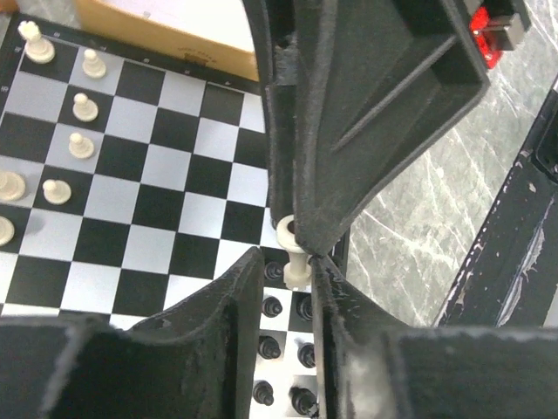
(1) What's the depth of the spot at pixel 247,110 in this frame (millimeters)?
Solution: 321 mm.
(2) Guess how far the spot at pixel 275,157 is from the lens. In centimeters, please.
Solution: 13.2 cm.
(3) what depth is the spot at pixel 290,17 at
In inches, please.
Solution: 4.7 in.
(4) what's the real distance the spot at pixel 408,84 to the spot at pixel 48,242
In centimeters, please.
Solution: 25.4 cm.
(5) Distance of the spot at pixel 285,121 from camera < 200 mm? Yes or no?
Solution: Yes.
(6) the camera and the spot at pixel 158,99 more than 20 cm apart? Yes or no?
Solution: Yes.
